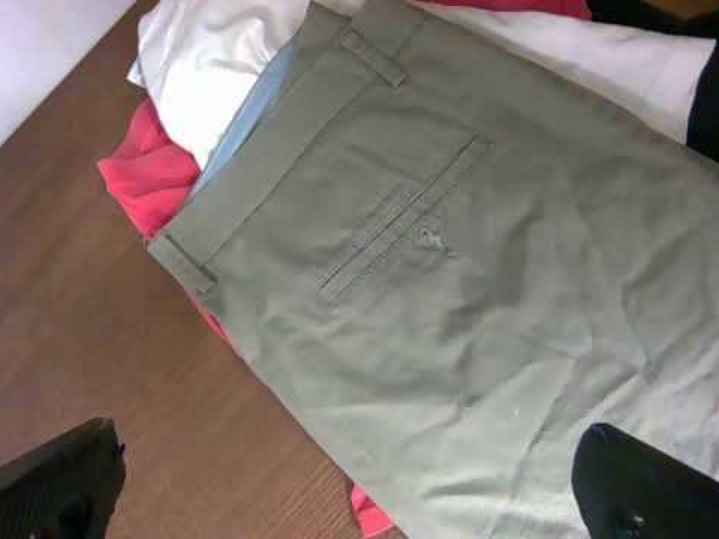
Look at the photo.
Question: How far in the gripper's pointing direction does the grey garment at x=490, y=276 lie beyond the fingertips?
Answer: ~16.9 cm.

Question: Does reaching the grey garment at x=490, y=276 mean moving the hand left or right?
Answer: Right.

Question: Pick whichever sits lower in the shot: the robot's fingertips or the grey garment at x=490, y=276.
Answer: The robot's fingertips.

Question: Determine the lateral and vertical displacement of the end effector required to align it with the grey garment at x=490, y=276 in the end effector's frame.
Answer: 7.7 cm to the right / 4.4 cm down.

